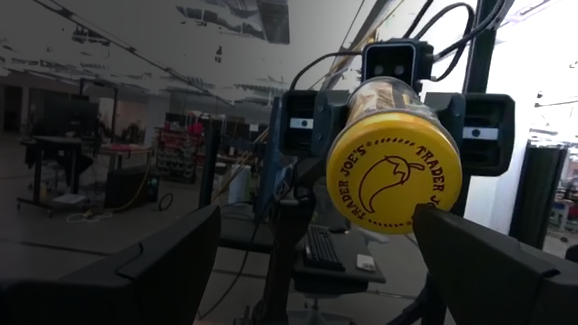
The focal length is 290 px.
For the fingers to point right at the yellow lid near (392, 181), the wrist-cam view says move up.
